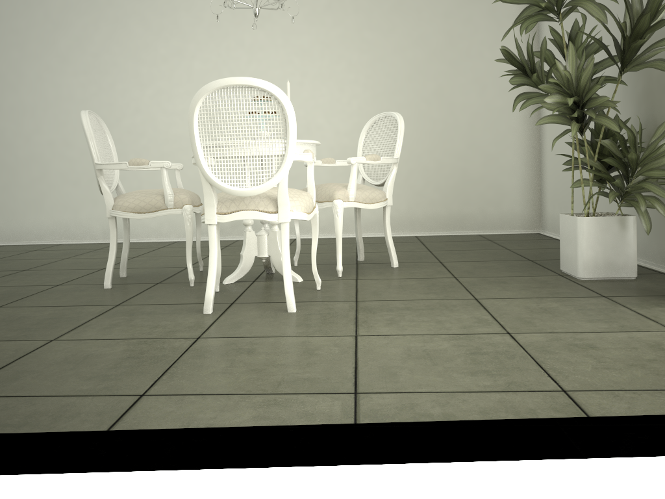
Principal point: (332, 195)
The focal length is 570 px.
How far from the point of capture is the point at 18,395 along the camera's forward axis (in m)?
1.69

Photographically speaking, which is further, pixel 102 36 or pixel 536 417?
pixel 102 36

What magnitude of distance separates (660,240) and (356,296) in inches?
76.5

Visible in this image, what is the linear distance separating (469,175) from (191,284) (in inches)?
131

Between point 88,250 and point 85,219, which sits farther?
point 85,219

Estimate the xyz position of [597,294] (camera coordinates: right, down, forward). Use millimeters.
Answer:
(1315, 489, 2842)

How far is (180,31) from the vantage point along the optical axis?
19.0 feet

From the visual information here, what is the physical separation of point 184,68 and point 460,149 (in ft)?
9.52

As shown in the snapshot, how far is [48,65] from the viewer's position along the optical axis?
19.3 ft

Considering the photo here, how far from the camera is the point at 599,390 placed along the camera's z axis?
5.27 feet

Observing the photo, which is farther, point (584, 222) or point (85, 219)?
point (85, 219)

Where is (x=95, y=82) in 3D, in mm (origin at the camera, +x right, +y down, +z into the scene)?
(-2426, -1148, 5860)

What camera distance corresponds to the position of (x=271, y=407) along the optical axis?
1.54 meters

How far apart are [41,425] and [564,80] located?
9.29 ft

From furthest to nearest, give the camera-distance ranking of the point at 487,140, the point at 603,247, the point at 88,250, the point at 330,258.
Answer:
the point at 487,140
the point at 88,250
the point at 330,258
the point at 603,247

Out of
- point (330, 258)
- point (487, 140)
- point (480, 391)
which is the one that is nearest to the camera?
point (480, 391)

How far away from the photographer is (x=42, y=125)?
19.4 ft

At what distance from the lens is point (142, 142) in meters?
5.86

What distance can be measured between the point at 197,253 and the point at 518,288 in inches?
81.3

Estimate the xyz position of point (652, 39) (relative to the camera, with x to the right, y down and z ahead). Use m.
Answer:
(1.95, -0.94, 3.48)

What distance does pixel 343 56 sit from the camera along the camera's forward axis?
18.8ft

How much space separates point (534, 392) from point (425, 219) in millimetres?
4183

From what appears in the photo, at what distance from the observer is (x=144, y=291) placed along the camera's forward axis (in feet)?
10.6
